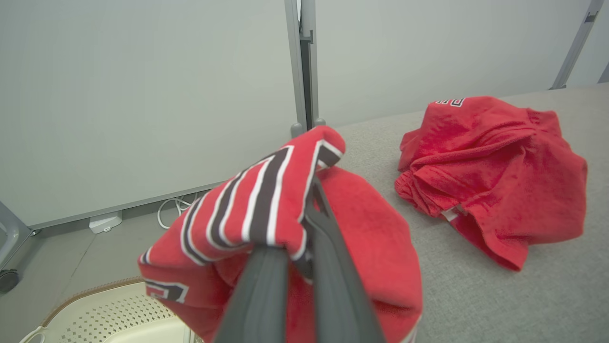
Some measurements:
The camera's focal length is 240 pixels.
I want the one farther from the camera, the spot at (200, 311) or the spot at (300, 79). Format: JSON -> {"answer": "spot at (300, 79)"}
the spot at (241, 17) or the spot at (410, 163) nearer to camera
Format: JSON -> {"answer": "spot at (410, 163)"}
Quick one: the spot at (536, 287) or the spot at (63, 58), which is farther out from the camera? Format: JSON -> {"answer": "spot at (63, 58)"}
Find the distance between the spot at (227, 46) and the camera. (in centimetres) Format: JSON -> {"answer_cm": 58.6}
